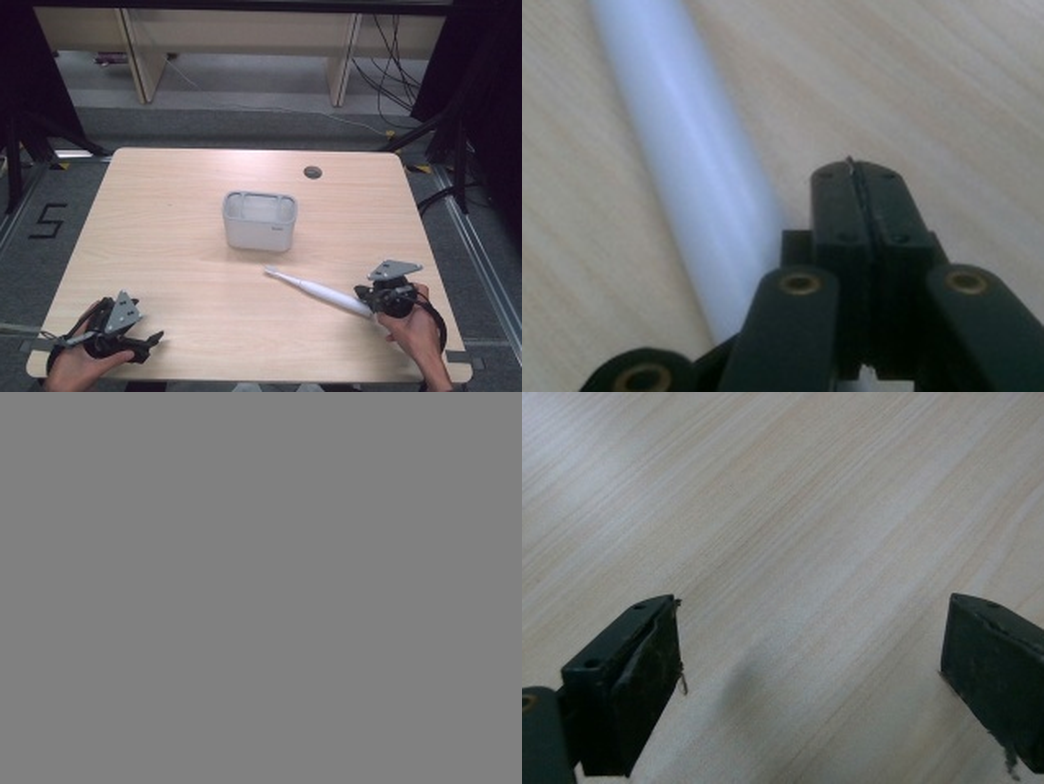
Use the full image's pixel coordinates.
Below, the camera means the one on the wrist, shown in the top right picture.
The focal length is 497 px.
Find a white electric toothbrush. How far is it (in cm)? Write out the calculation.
Pixel: (677, 137)
Edges: (632, 123), (722, 90)
Span in the image = sqrt((722 - 632)**2 + (123 - 90)**2) = 96 px
Physical span ~ 2.5 cm
Distance = focal length * physical span / span in the image = 497 * 2.5 / 96 = 12.9 cm
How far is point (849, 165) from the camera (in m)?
0.105
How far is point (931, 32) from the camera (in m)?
0.156
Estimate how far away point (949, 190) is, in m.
0.136
